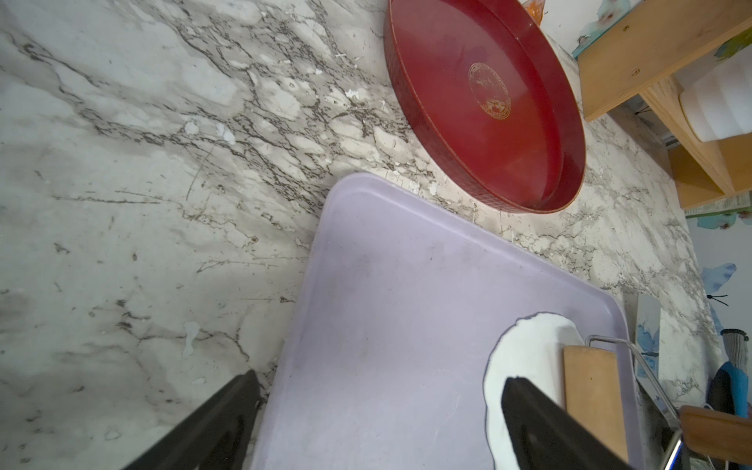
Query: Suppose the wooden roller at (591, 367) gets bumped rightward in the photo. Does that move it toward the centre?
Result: no
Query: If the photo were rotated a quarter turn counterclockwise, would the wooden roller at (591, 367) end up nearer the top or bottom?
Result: top
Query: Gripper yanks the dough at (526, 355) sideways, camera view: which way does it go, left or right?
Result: left
